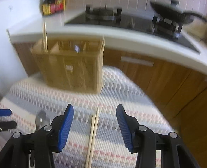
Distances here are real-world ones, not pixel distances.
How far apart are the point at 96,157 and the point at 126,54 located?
0.371 meters

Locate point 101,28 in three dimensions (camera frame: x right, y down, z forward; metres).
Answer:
(-0.004, -0.229, 0.409)

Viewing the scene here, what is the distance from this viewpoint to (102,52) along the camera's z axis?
0.224 meters

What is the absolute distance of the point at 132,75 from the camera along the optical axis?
502 mm

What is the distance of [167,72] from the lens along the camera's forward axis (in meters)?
0.448

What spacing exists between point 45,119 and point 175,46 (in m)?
0.562

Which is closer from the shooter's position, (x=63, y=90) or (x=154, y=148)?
(x=154, y=148)

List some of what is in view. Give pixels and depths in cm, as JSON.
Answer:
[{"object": "wok", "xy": [170, 12], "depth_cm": 39.9}, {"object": "white counter", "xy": [113, 35], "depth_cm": 36.7}, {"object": "striped mat", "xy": [113, 152], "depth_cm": 21.9}, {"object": "black gas hob", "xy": [124, 19], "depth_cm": 53.3}, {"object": "woven utensil basket", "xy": [71, 65], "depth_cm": 24.0}]

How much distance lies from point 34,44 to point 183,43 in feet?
2.526

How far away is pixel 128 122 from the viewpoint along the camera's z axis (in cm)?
9.0

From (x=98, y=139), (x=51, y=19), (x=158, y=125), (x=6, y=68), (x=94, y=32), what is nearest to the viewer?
(x=98, y=139)

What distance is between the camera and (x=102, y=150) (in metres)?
0.221

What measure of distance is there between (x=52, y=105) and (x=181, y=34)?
828 mm

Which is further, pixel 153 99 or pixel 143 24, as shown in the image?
pixel 153 99

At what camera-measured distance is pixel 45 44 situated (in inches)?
10.51

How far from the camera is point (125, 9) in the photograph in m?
0.735

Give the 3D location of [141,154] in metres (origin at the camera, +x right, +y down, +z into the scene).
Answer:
(0.025, 0.044, 0.056)

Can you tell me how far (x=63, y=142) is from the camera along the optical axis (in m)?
0.073
